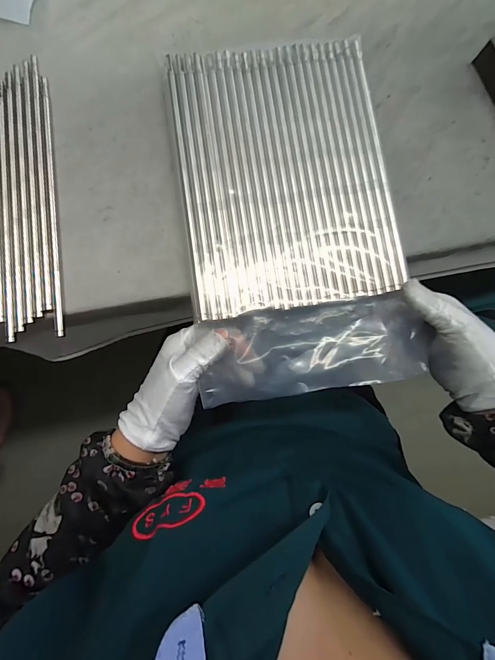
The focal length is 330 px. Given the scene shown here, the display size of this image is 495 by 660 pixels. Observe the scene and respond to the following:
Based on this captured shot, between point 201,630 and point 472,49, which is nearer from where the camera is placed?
point 201,630

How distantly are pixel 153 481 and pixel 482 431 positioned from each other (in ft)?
0.866

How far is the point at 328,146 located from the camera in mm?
283

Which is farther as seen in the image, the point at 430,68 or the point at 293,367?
the point at 430,68

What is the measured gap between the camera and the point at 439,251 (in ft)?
0.971

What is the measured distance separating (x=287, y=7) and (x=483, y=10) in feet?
0.648

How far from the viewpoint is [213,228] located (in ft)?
0.883

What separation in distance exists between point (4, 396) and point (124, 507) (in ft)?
3.130

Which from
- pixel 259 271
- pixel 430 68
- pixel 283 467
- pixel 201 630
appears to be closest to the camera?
pixel 201 630

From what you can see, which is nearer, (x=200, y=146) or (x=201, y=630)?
(x=201, y=630)

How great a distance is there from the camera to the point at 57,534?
25.6 centimetres

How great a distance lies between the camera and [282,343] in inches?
10.96

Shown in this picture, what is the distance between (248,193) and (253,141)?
0.050 meters

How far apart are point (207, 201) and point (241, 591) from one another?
257 mm

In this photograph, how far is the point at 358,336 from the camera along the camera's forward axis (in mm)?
280

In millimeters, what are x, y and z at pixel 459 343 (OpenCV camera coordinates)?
(155, 8, 241)

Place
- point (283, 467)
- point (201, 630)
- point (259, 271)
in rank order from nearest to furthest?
point (201, 630)
point (283, 467)
point (259, 271)

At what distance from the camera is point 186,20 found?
0.304m

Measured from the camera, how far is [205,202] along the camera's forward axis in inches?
10.67

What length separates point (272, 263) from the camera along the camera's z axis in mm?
274

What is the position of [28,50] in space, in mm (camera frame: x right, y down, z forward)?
(-205, -264, 299)

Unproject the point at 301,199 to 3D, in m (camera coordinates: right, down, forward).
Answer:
(0.047, -0.114, 0.279)

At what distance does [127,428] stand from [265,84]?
31.7 centimetres
